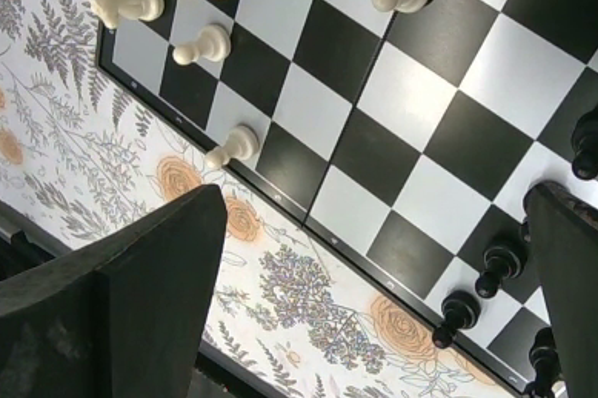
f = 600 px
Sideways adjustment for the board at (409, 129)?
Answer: 1.3 cm right
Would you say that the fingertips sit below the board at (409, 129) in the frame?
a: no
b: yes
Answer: b
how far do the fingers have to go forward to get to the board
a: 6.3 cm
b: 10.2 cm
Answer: a
